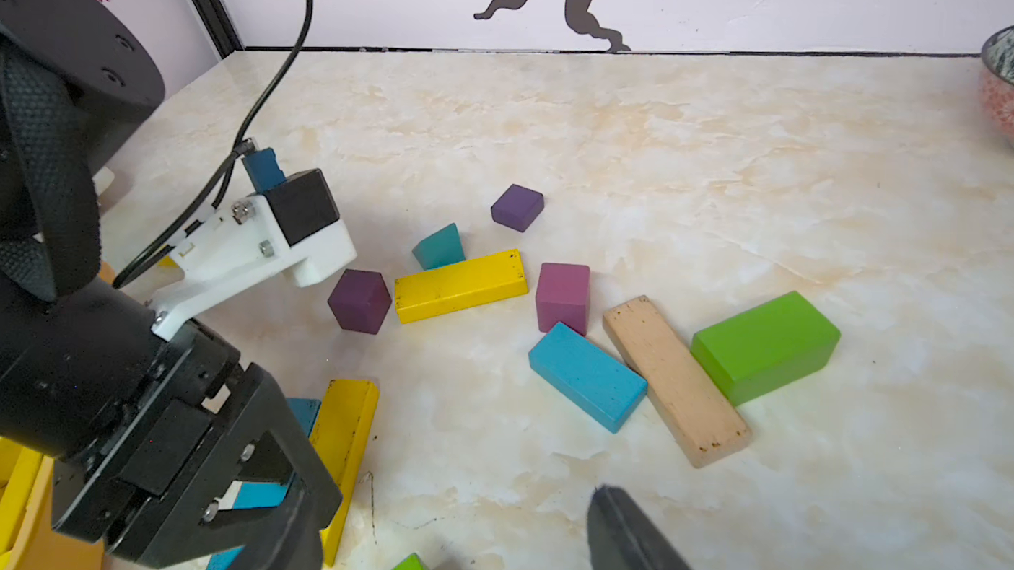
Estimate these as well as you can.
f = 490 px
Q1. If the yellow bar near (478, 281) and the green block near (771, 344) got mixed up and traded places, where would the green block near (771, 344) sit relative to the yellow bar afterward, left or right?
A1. left

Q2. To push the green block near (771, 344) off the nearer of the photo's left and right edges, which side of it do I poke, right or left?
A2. left

